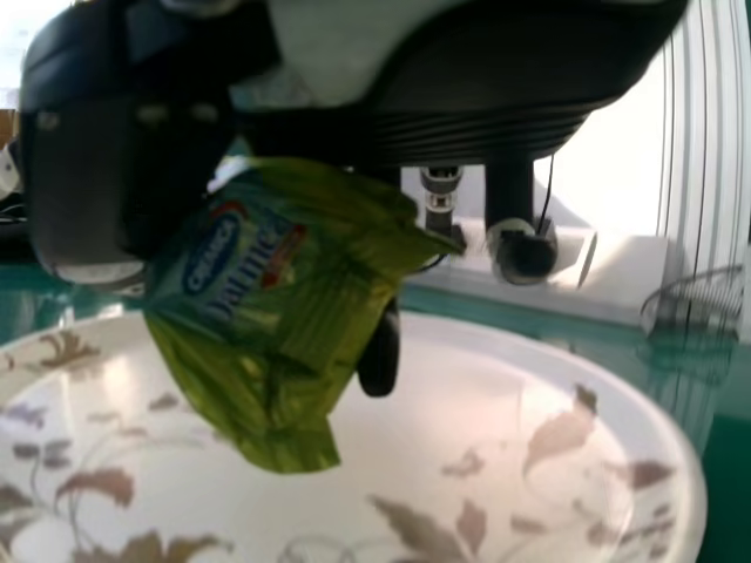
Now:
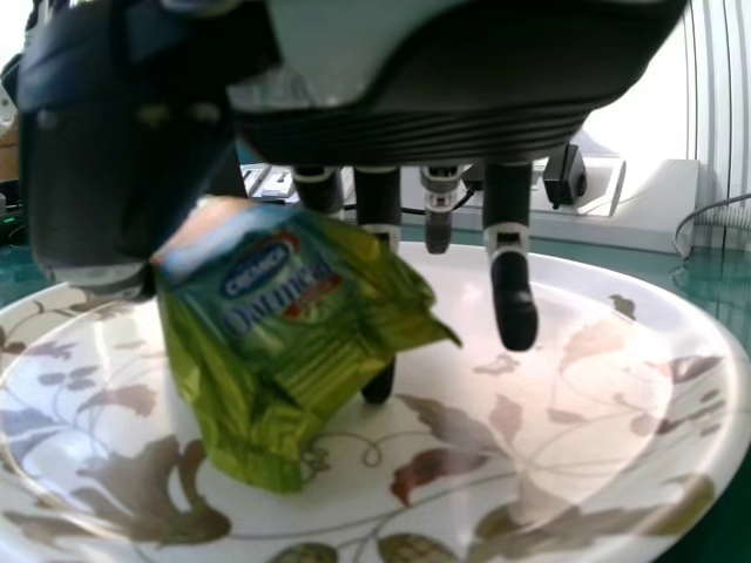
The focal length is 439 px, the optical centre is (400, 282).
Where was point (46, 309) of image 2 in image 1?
[17, 363]
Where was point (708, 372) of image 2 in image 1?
[661, 483]
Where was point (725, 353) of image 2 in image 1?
[679, 464]
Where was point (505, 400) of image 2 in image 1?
[471, 505]
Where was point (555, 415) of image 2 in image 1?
[517, 523]
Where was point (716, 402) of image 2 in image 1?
[666, 521]
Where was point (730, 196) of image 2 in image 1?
[697, 271]
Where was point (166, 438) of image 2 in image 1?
[148, 533]
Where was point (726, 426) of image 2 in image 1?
[674, 551]
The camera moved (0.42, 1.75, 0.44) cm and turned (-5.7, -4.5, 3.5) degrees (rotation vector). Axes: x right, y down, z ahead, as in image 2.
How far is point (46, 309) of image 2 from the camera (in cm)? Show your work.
Same point in image 1: (17, 363)
Lens distortion: too large to triangulate
Depth by eye: about 15.5 cm
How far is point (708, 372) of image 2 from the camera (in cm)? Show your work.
Same point in image 1: (661, 483)
Lens distortion: too large to triangulate
Depth by eye: about 9.8 cm
